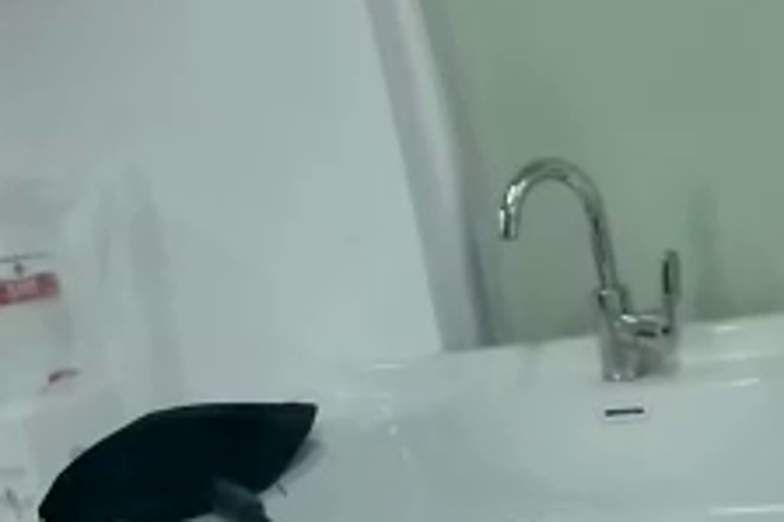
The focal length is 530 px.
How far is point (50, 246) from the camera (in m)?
1.146
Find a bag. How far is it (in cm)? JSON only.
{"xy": [183, 460], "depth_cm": 51.0}
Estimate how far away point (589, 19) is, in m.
0.674
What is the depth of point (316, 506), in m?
0.540
